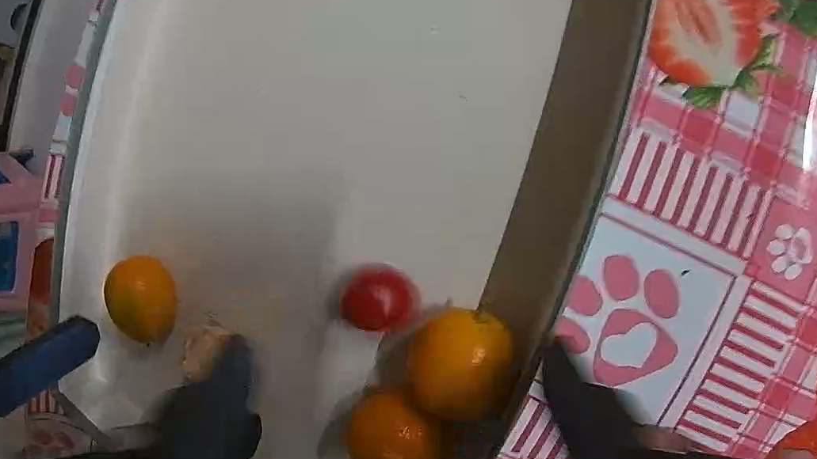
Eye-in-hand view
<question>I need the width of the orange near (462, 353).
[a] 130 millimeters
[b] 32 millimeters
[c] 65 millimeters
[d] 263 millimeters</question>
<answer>[b] 32 millimeters</answer>
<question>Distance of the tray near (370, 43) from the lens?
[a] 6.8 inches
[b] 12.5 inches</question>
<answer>[a] 6.8 inches</answer>
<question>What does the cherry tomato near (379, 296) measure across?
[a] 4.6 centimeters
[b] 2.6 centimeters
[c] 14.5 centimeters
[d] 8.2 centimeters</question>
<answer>[b] 2.6 centimeters</answer>
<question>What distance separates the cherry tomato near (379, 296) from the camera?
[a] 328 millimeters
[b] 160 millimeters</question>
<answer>[b] 160 millimeters</answer>
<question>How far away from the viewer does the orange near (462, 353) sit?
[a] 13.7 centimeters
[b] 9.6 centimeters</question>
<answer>[a] 13.7 centimeters</answer>
